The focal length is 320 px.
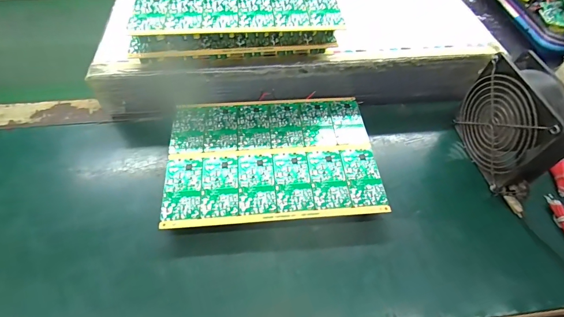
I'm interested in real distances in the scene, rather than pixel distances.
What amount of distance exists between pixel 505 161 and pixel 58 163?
0.53 meters

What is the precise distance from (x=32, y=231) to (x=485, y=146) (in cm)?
52.5

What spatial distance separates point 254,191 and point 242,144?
67 millimetres

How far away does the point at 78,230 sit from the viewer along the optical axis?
0.35 m

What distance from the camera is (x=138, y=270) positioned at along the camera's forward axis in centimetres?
32.2

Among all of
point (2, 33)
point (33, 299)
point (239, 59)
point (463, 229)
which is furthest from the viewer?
point (2, 33)

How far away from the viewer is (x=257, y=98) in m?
0.43

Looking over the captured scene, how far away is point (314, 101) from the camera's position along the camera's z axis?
0.44m

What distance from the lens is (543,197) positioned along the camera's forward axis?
0.39 m

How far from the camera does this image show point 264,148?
38.7 cm

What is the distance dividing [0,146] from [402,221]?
50.8 cm

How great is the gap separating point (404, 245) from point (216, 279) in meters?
0.20

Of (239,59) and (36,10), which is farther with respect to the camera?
(36,10)

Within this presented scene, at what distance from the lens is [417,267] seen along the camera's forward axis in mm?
337

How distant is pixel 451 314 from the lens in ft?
1.03

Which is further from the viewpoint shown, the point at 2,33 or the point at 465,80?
the point at 2,33

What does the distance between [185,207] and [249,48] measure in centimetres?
19.4

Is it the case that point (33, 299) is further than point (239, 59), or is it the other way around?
point (239, 59)

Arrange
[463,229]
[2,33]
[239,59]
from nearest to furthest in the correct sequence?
[463,229] → [239,59] → [2,33]

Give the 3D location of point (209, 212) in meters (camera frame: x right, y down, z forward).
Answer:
(-0.076, 0.057, 0.339)

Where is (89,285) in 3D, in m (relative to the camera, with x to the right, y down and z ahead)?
(-0.189, 0.124, 0.318)

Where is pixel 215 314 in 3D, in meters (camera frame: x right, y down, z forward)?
(-0.063, 0.148, 0.310)

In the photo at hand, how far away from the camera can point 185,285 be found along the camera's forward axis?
1.045ft
